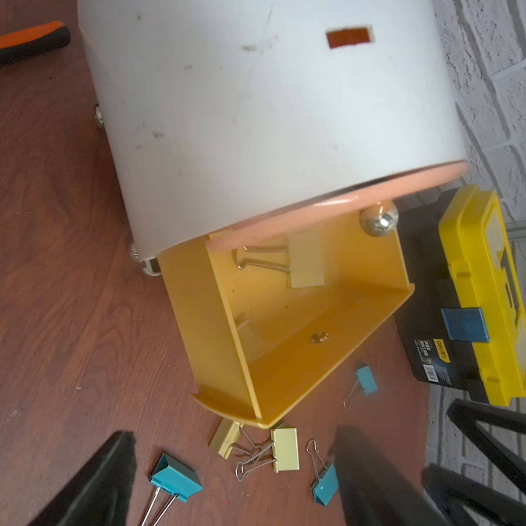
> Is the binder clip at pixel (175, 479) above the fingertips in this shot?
no
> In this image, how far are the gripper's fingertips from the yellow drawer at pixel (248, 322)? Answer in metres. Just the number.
0.161
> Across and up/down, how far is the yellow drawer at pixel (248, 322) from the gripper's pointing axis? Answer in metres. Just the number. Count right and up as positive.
[0.009, -0.066]
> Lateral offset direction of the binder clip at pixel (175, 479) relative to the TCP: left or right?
left
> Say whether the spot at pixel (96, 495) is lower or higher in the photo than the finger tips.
lower
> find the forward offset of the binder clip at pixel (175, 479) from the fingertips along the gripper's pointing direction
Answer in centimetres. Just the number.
11.3
